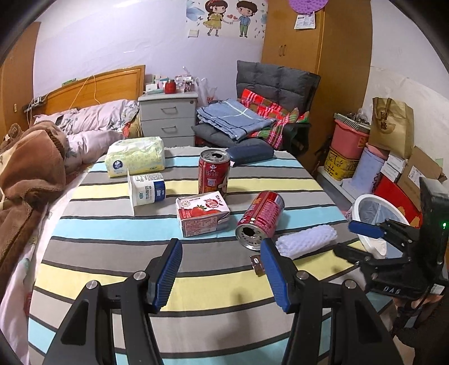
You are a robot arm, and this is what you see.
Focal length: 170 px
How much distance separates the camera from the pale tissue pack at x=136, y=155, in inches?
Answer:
12.5 in
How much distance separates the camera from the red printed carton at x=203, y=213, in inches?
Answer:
9.1 in
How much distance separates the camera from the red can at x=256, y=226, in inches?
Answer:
8.2 in
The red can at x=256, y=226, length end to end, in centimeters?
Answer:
9.3 cm
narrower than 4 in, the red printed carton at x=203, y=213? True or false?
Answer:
True
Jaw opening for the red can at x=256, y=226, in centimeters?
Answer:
4.7 cm
